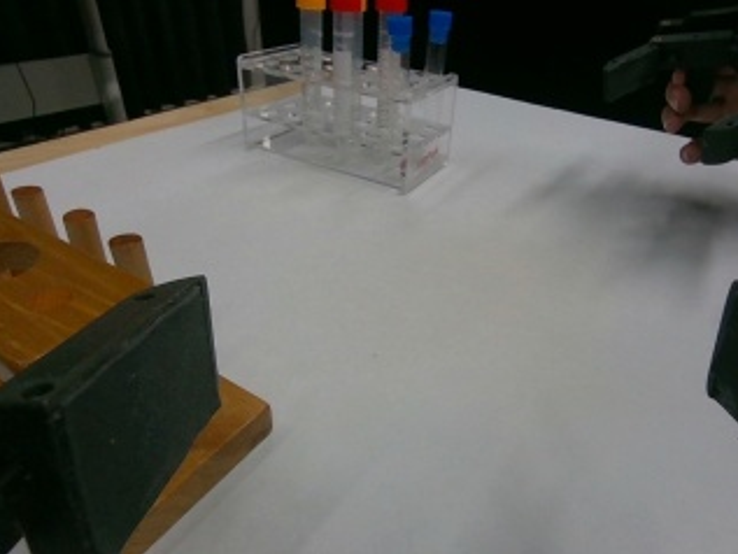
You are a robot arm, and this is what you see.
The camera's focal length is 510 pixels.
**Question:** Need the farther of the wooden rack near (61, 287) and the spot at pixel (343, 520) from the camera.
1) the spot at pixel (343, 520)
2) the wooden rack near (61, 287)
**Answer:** 1

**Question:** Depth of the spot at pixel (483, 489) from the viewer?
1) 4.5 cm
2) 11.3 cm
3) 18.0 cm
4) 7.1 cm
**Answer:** 3

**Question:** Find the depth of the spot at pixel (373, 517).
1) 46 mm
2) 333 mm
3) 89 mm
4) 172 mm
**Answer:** 4

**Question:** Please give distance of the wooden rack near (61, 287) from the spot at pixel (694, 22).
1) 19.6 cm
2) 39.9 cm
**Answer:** 2

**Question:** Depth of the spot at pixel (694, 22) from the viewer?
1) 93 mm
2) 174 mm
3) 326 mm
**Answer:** 3

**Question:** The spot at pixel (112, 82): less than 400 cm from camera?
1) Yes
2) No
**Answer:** 1

